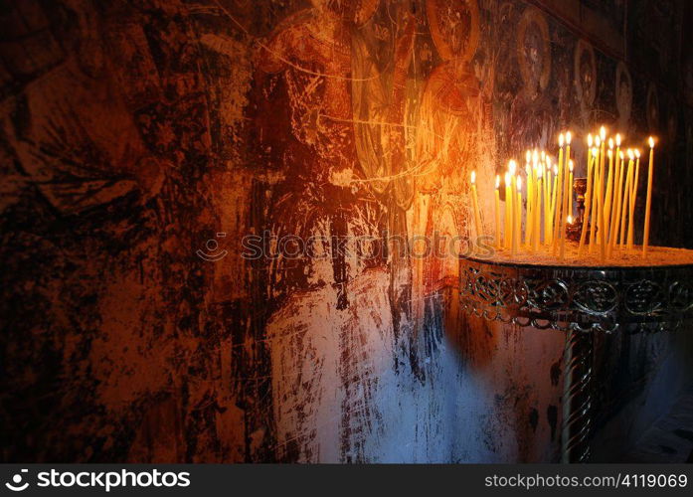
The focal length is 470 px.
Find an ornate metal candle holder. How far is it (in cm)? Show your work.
Location: (577, 314)
Opposite edges: (461, 304), (690, 320)
Size in pixels = sqrt((690 - 461)^2 + (320 - 304)^2) = 230 px
True size: about 37.3 cm
Distance from the camera = focal length * true size / size in pixels = 470 * 37.3 / 230 = 76.2 cm
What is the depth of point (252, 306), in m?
0.805
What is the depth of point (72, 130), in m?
0.630
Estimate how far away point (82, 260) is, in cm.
64.0
